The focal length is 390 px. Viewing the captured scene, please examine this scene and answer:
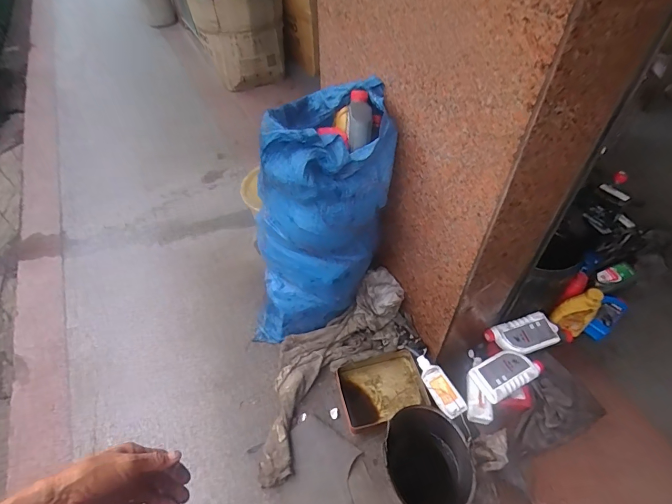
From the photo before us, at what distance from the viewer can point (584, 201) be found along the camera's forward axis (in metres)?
1.543

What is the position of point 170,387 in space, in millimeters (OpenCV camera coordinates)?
(-596, 489, 1387)

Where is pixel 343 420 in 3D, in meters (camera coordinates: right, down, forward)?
(0.026, 0.550, 1.263)

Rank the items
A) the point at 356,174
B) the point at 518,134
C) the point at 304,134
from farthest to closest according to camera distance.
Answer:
the point at 356,174 > the point at 304,134 > the point at 518,134

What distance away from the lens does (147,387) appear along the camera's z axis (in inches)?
55.14

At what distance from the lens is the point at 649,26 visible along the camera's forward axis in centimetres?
67.2

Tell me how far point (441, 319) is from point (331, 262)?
0.379 metres

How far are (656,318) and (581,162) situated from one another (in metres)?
1.071

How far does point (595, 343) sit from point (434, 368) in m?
0.653

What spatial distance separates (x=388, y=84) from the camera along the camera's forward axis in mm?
1015

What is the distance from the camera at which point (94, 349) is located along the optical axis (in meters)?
1.526

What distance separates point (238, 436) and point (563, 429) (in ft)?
3.346

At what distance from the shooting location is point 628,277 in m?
1.567

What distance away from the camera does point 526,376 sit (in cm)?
124.0

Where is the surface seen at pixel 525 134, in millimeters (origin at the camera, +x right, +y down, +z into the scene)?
(347, -214, 705)

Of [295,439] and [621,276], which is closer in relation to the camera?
[295,439]

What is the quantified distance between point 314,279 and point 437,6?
78.4cm

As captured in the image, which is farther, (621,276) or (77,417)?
(621,276)

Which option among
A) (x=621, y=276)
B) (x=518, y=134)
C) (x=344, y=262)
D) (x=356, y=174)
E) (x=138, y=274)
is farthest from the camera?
(x=138, y=274)

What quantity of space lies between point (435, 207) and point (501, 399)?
2.197ft

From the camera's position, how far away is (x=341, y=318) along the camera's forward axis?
4.559ft

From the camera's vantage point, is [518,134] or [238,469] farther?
[238,469]

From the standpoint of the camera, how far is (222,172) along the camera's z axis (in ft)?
7.188
